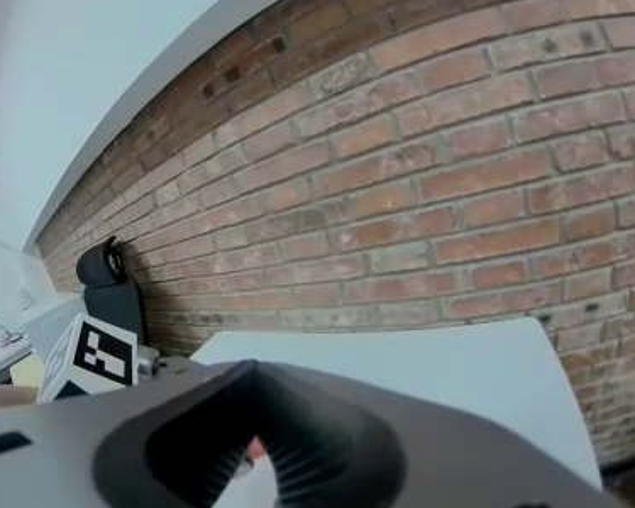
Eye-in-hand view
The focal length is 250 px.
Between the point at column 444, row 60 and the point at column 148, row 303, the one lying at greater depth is the point at column 148, row 303.
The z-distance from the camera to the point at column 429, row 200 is 16.8 in.
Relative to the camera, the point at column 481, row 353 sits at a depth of 15.7 in.
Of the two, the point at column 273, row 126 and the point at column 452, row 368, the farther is the point at column 273, row 126.
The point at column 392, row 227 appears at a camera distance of 18.3 in.
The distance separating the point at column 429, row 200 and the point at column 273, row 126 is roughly 12.6 in.
